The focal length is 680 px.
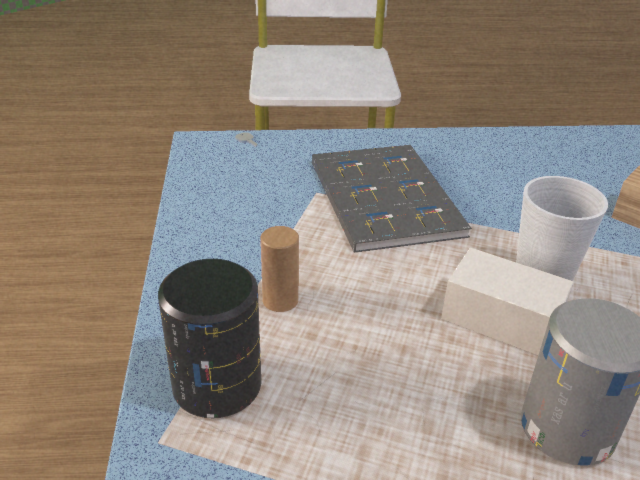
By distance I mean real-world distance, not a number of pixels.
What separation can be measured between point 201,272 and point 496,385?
26.7 cm

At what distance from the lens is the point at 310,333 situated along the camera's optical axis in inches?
24.65

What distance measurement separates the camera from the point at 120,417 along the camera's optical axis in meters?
0.544

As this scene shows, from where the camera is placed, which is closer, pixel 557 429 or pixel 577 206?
pixel 557 429

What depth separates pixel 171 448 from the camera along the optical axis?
522 mm

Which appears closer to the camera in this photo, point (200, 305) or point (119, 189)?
point (200, 305)

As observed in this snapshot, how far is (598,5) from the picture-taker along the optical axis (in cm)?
421.6

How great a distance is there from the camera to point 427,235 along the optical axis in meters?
0.740

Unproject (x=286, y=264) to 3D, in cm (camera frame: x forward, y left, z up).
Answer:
(61.5, 3.0, -2.2)

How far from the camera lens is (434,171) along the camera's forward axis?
87.0 centimetres

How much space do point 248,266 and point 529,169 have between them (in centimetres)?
40.4

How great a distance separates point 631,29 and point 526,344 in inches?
151.39

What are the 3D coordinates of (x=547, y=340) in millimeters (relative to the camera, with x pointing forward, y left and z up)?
(489, -163, -72)

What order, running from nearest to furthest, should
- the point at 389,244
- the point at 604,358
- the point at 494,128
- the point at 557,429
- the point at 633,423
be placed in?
the point at 604,358 < the point at 557,429 < the point at 633,423 < the point at 389,244 < the point at 494,128

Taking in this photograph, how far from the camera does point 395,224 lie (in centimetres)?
74.9

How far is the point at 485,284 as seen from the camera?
614 mm

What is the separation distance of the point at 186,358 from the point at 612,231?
0.515 meters
